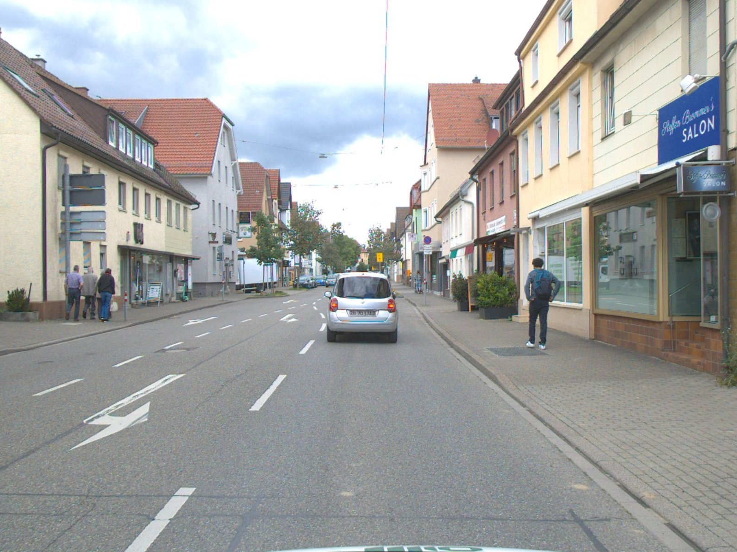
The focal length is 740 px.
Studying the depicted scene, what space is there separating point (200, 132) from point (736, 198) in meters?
47.8

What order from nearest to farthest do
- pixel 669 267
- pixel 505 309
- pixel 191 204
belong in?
pixel 669 267
pixel 505 309
pixel 191 204

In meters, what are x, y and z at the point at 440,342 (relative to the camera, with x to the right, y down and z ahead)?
(1.71, 1.51, 17.74)

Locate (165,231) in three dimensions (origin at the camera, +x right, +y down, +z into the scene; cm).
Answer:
(-1077, -227, 3978)

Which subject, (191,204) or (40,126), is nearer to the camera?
(40,126)

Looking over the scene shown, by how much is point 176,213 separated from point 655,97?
110ft

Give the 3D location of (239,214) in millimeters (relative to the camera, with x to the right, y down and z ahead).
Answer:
(-10677, -4842, 61781)

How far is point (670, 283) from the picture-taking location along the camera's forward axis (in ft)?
45.9

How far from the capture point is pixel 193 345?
1668 centimetres

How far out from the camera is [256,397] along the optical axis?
926cm

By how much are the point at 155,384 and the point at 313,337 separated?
8.16 metres

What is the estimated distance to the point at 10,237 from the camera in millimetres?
24049

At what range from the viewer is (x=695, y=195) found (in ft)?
31.8

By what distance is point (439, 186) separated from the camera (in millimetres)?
52354

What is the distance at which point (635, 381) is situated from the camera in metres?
10.1

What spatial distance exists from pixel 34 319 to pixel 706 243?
20.1 meters

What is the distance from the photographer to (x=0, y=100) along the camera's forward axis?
24099mm

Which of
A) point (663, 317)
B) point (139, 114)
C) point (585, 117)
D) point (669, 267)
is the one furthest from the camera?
point (139, 114)

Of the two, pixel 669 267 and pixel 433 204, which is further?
pixel 433 204

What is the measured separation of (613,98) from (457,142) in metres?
37.6

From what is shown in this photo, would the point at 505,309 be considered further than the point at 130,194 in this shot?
No

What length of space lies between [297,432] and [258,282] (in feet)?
200

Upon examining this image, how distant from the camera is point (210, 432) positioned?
285 inches
